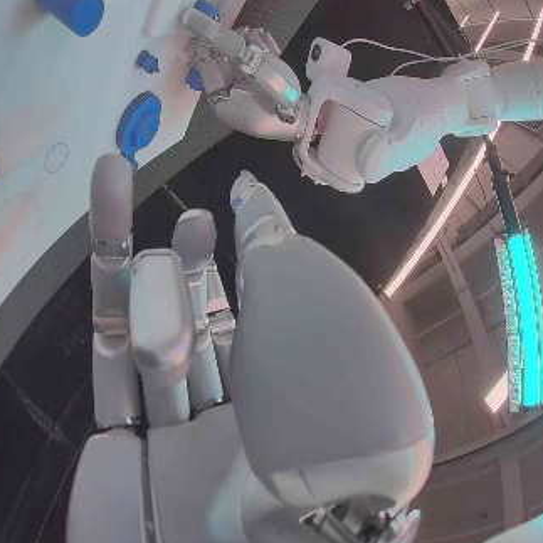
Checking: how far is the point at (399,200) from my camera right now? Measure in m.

1.079 m

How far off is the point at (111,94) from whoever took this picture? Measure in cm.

14.7 cm

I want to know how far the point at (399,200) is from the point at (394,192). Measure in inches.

2.1 in

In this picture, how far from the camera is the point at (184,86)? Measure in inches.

10.2 in

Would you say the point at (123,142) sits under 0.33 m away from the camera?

Yes

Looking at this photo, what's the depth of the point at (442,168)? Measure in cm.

102.5 cm

